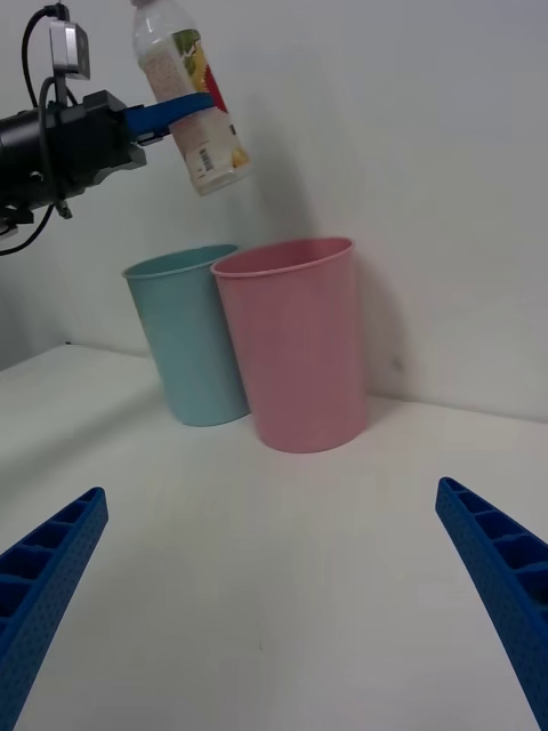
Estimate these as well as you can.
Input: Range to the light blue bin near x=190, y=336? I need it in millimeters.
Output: 562 millimeters
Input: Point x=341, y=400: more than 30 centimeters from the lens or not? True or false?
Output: true
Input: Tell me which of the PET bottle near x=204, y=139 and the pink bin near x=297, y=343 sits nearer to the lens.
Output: the PET bottle
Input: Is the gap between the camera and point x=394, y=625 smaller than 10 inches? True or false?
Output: false
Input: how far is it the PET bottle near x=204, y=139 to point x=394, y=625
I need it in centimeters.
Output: 42.4 centimeters
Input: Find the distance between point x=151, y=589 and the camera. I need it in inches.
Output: 15.4 inches
